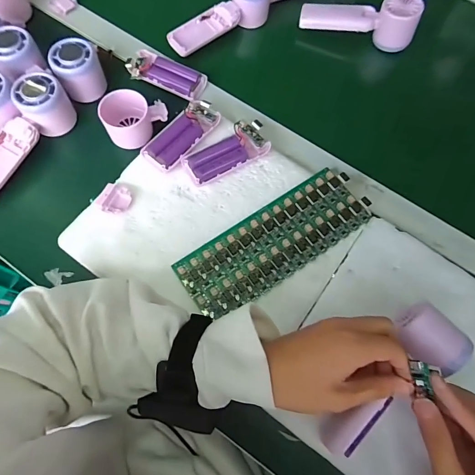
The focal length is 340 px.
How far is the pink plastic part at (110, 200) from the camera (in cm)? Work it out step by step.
Edge pixels: (93, 201), (132, 201)
Physical span ≈ 4.5 cm
Apparent span = 132 - 93 = 39 px
Depth = focal length × physical span / apparent span = 340 × 4.5 / 39 = 39.2 cm
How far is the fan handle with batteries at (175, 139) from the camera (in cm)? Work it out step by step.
Edge pixels: (151, 162), (210, 104)
Physical span ≈ 10.2 cm
Apparent span = √((210 - 151)² + (162 - 104)²) = 83 px
Depth = focal length × physical span / apparent span = 340 × 10.2 / 83 = 41.8 cm
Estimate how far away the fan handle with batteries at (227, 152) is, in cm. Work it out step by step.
Edge pixels: (184, 166), (262, 125)
Physical span ≈ 10.7 cm
Apparent span = √((262 - 184)² + (166 - 125)²) = 88 px
Depth = focal length × physical span / apparent span = 340 × 10.7 / 88 = 41.3 cm
